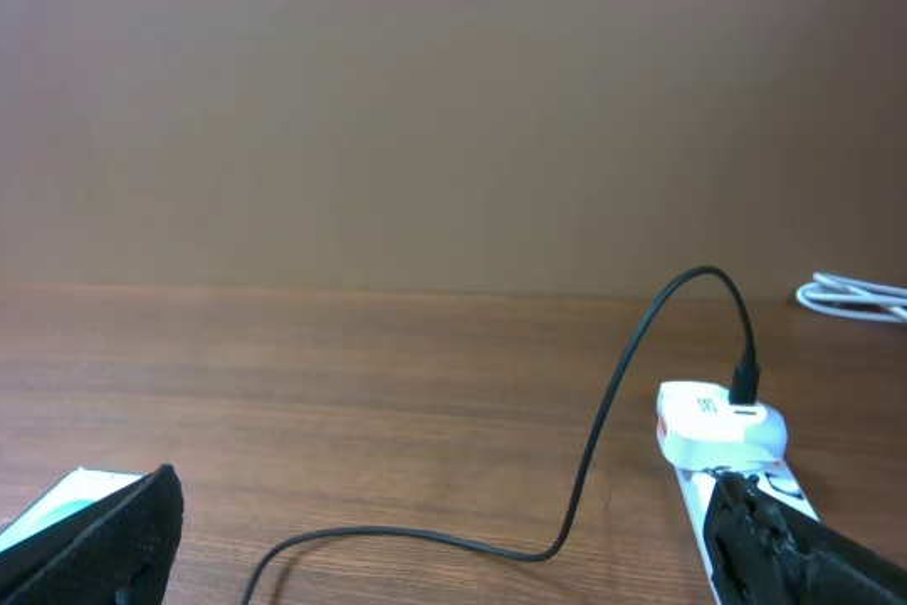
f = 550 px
Is the phone at (86, 486) sitting left or right of the fingertips?
[a] right
[b] left
Answer:
b
At what distance from the camera does the phone at (86, 486) appear?
[a] 24 cm
[b] 12 cm
[c] 35 cm
[d] 17 cm
Answer:
c
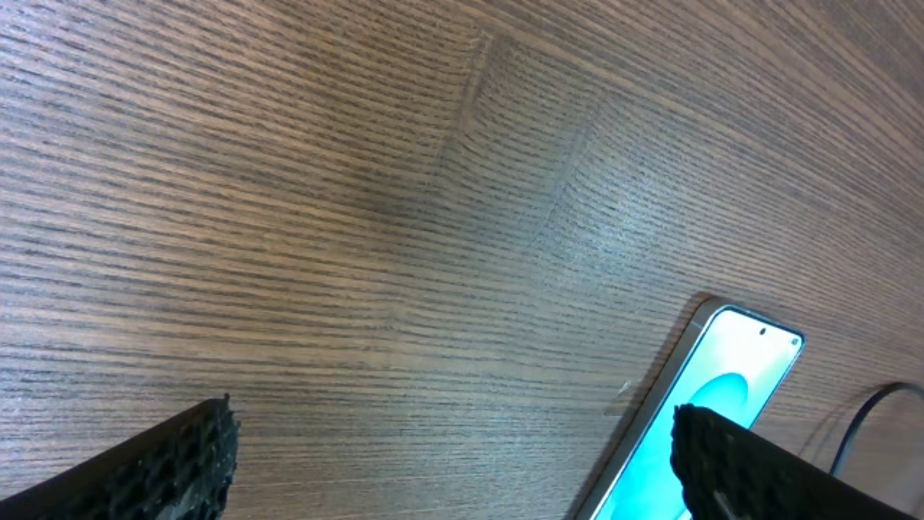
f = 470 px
Is the phone at (737, 353) sitting left or right of the fingertips?
[a] left
[b] right
Answer:
b
At what distance from the camera does the phone at (737, 353) appear?
[a] 13 cm
[b] 19 cm
[c] 9 cm
[d] 6 cm
Answer:
b
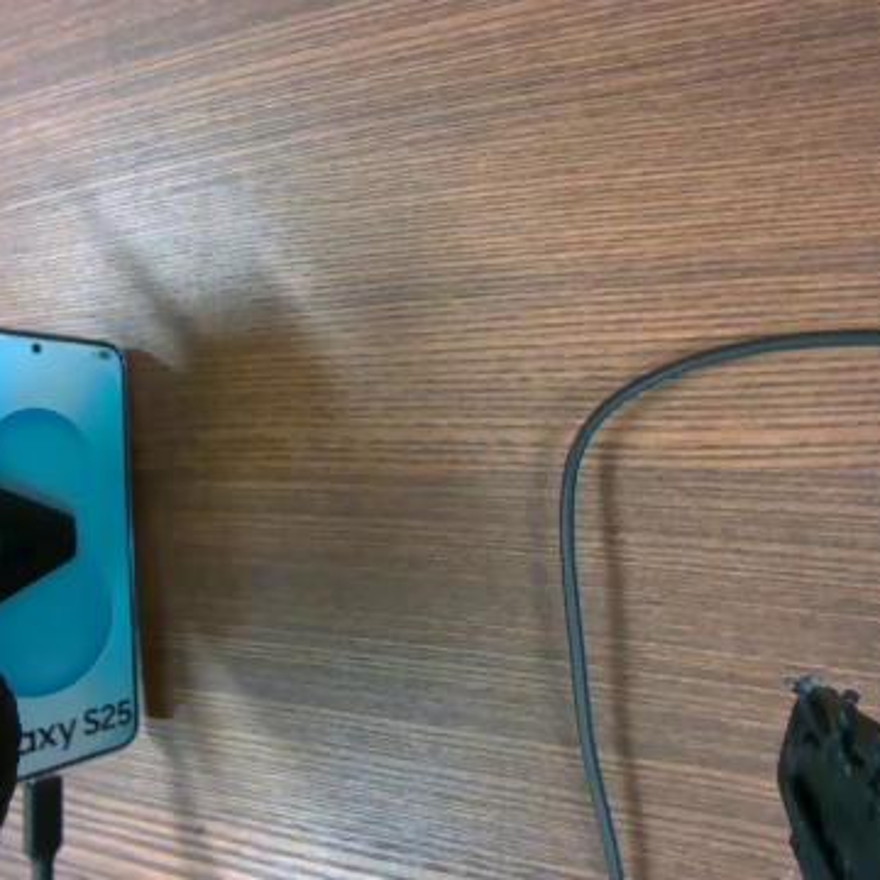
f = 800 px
Is the phone at (25, 424) sitting left or right of the fingertips?
[a] right
[b] left
Answer:
b
At what distance from the camera does the phone at (25, 424) appear?
[a] 24 cm
[b] 64 cm
[c] 40 cm
Answer:
a
